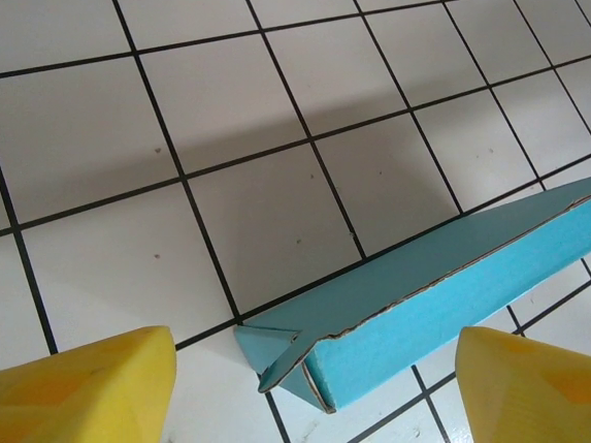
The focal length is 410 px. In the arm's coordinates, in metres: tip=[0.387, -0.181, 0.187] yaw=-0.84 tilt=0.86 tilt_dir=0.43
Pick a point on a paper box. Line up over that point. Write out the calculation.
Paper box: at (338, 359)
Spot straight below the gripper: (219, 346)
Offset right in the picture ≈ 0.026 m
Offset up in the picture ≈ -0.004 m
Picture right, in the arm's axes = (cos(yaw), sin(yaw)) = (cos(-0.84), sin(-0.84)) = (0.667, -0.745)
Picture up, in the arm's axes = (-sin(yaw), cos(yaw)) = (0.745, 0.667)
Move = offset right × picture right + offset up × picture up = 0.026 × (0.667, -0.745) + (-0.004) × (0.745, 0.667) = (0.014, -0.022) m
New position = tip + move = (0.387, -0.181) + (0.014, -0.022) = (0.401, -0.203) m
Length of the move = √(0.014² + (-0.022)²) = 0.026 m
Lined up before moving (within 0.02 m)? 0.026 ≥ 0.02, so no
